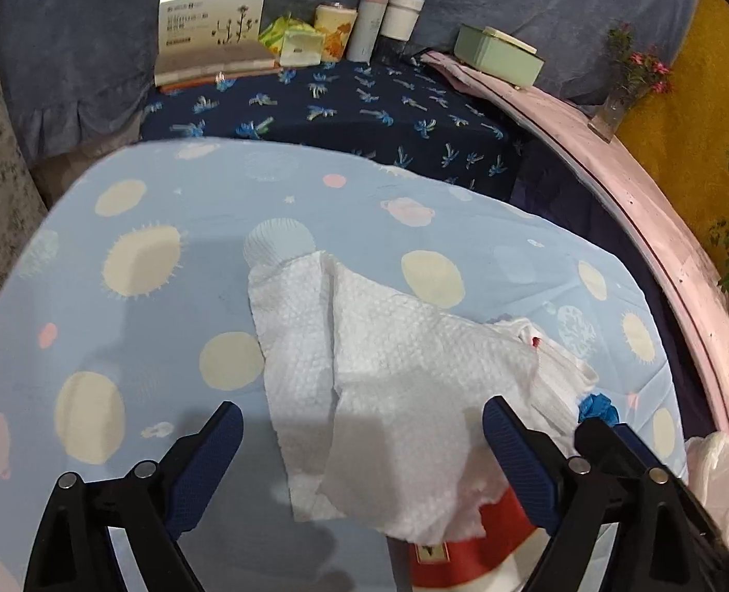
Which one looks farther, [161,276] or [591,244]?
[591,244]

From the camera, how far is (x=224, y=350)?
0.153m

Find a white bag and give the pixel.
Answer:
[717,471]

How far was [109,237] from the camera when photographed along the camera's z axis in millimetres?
178

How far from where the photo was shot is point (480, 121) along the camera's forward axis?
537 millimetres

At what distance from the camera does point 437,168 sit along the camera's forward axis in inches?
21.52

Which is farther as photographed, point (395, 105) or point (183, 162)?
point (395, 105)

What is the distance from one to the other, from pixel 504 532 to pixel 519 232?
253mm

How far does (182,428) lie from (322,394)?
0.073 m

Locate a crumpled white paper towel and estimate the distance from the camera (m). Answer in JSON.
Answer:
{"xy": [374, 373], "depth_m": 0.142}

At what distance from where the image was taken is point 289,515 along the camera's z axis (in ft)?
0.379

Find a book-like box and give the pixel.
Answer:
(209, 30)

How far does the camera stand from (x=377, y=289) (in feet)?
0.536

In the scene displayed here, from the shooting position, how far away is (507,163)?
61.4cm

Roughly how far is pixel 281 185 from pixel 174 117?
254mm

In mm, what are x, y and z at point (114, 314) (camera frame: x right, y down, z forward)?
(-151, 9, 149)

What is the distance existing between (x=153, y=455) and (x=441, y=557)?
0.449ft

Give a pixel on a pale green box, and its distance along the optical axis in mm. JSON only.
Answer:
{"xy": [497, 54], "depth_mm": 526}

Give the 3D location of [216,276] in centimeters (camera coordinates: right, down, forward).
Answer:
(-8.9, -1.3, 17.8)

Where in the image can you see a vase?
(618, 94)

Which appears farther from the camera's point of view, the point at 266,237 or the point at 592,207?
the point at 592,207

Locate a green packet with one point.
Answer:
(286,36)

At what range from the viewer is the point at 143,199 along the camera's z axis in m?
0.204
